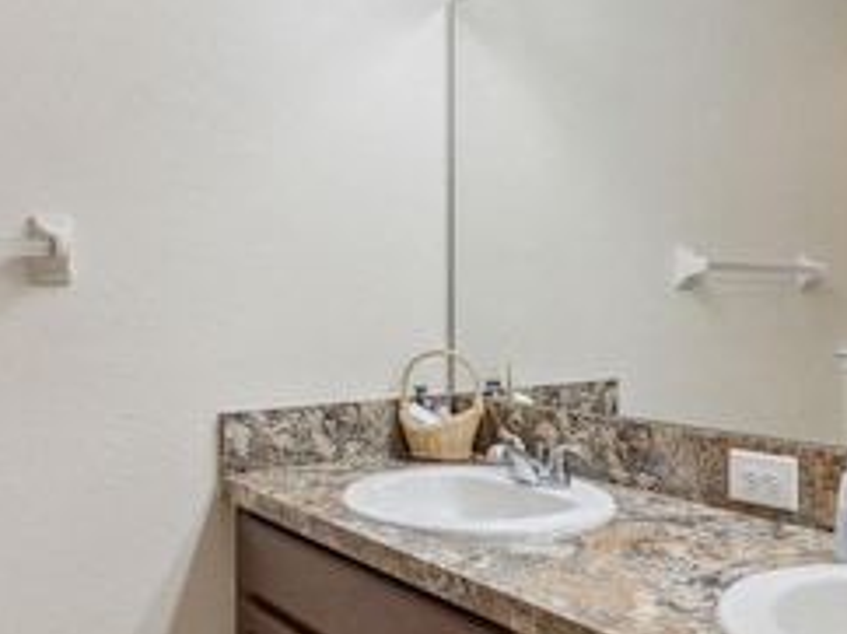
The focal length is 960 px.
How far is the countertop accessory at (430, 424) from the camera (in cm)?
204.9
